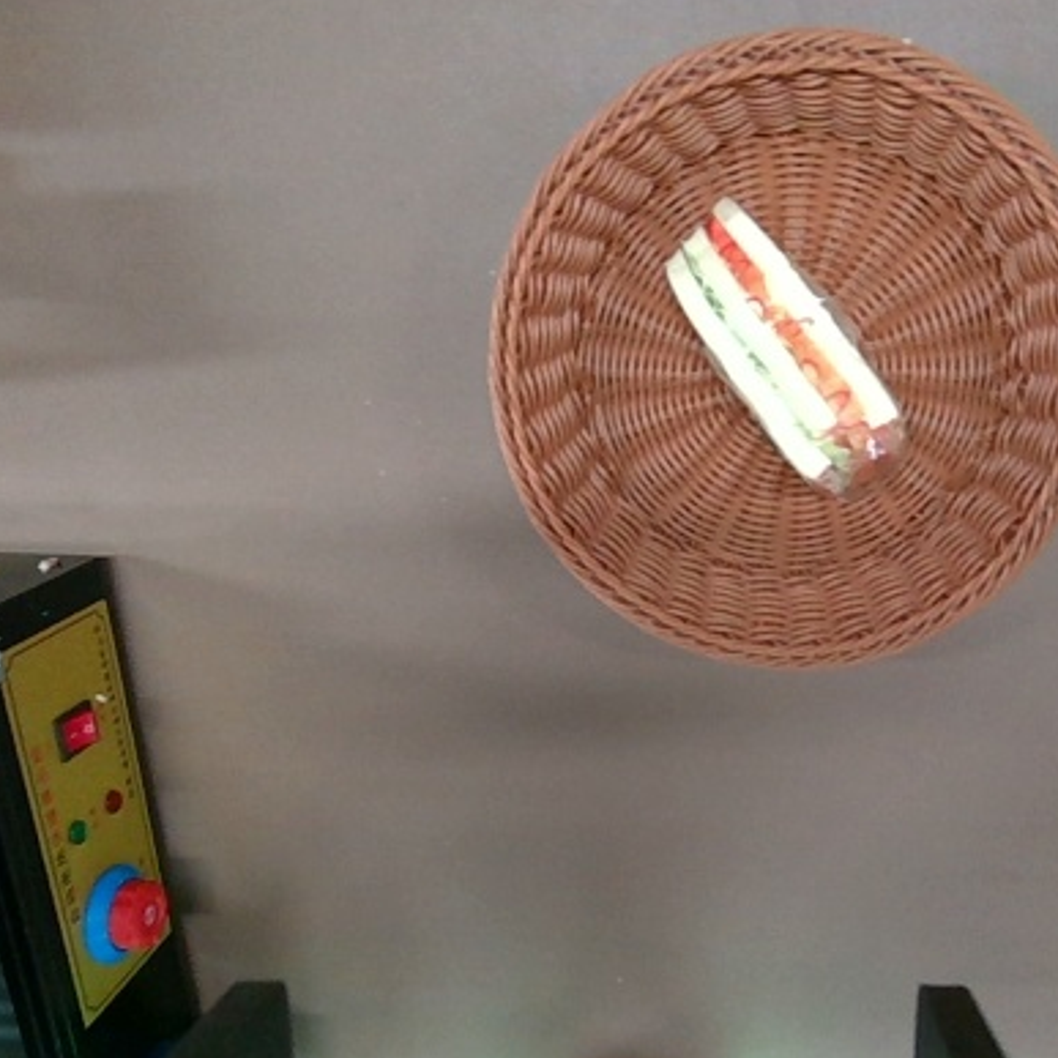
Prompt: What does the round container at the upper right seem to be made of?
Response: Woven wicker or rattan-like strands

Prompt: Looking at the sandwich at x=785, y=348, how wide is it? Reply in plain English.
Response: Probably around 2.1 inches.

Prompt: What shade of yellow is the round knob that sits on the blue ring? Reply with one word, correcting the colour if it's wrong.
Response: Red

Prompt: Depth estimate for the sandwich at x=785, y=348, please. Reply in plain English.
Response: Its depth is about 17.9 inches.

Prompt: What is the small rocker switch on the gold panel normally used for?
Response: Turning the device on or off

